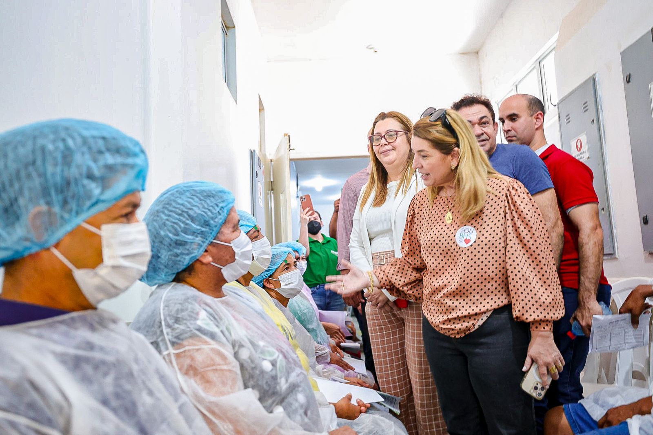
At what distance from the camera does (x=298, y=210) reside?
31.4 ft

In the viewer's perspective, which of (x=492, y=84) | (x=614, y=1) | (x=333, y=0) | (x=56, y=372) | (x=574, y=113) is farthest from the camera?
(x=492, y=84)

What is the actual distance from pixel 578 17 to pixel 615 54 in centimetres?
72

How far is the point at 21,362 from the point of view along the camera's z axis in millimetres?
666

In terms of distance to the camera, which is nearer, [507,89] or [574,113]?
[574,113]

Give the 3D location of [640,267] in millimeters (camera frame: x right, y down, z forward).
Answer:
(2095, 330, 3176)

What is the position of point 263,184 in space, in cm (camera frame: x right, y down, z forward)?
(-65, -34, 494)

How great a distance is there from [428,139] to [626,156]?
2282 millimetres

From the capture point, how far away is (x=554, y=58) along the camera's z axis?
13.8 ft

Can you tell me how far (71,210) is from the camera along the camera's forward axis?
0.77 m

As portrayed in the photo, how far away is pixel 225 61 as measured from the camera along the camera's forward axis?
3904mm

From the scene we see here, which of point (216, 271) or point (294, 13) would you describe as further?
point (294, 13)

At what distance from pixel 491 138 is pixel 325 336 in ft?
5.27

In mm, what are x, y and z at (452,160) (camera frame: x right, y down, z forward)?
(452, -202, 1707)

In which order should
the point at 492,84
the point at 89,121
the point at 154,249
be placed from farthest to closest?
the point at 492,84
the point at 154,249
the point at 89,121

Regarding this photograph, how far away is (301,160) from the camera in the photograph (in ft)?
21.2

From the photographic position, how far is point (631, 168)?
3.21m

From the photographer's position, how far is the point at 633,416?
1481mm

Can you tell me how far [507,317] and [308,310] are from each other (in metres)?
1.59

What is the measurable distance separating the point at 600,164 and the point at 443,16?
2787 millimetres

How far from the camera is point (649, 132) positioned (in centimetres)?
294

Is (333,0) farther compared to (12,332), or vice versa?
(333,0)

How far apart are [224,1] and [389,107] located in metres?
3.21
